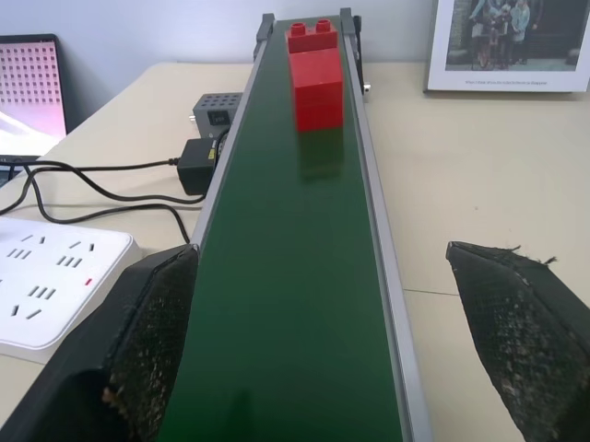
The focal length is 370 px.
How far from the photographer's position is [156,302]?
0.230 feet

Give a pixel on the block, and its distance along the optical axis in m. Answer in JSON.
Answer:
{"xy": [315, 77], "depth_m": 0.231}

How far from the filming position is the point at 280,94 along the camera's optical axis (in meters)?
0.302

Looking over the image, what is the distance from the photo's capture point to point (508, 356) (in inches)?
2.91

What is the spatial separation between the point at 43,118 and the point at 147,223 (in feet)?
1.895

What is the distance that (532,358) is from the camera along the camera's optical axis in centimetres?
6.7

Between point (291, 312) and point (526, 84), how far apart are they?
1.370ft

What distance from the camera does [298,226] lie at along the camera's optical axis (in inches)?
7.22

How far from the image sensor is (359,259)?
0.538 feet

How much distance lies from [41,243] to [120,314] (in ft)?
0.782

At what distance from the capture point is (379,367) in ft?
0.418

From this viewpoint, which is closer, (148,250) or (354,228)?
(354,228)

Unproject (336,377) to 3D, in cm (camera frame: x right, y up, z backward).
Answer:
(1.4, -5.4, -12.6)

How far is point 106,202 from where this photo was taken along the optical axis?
0.331 m

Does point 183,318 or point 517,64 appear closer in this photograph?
point 183,318

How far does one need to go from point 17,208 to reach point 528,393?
1.330ft

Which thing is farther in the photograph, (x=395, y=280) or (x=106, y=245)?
(x=106, y=245)

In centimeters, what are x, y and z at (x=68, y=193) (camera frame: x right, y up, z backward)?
(-21.6, 2.7, -34.5)
